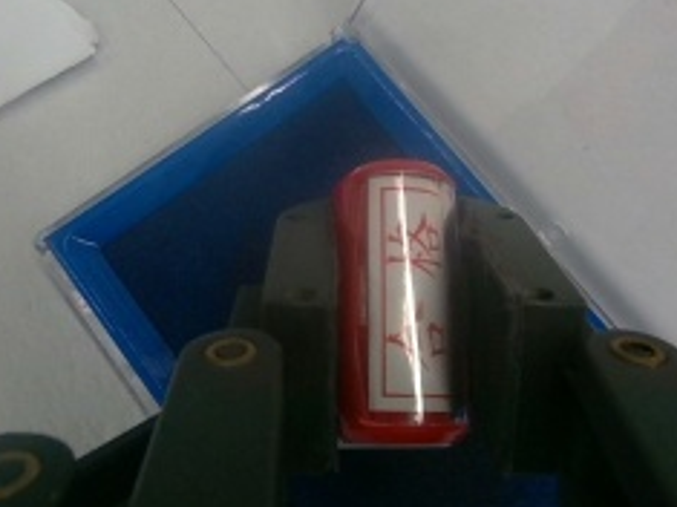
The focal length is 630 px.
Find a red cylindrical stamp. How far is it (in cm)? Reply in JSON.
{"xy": [401, 407], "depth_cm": 8.5}
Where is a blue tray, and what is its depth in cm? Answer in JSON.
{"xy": [159, 252], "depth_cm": 13.1}
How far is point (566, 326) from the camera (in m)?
0.074
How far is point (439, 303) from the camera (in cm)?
9.1
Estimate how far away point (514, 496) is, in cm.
12.4
